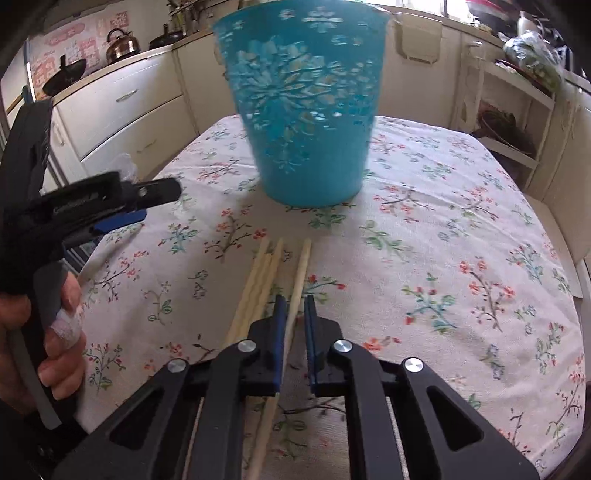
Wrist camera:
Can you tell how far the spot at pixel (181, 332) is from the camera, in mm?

123 mm

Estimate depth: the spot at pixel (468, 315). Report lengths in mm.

109 mm

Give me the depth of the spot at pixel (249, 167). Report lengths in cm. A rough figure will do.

24 cm

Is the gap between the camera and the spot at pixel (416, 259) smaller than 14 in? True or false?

True

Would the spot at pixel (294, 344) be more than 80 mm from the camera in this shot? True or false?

True

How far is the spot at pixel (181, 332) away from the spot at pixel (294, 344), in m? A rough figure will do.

0.07 m

